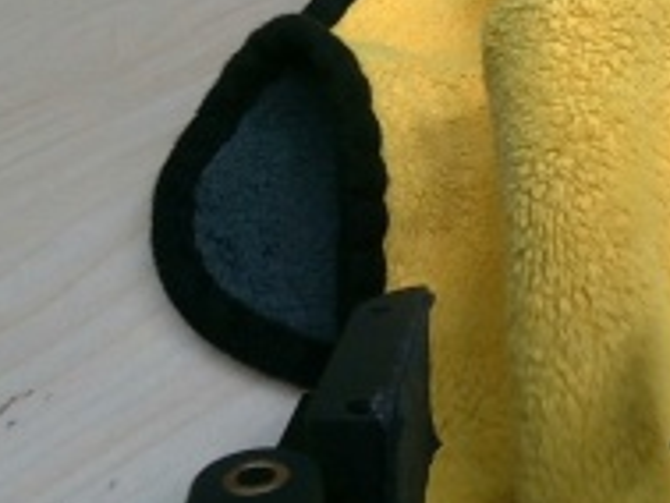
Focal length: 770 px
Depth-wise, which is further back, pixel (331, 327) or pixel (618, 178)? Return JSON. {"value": "pixel (331, 327)"}
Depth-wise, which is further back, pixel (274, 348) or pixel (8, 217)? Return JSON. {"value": "pixel (8, 217)"}
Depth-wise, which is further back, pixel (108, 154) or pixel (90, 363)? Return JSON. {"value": "pixel (108, 154)"}
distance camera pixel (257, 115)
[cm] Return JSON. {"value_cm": 18.4}
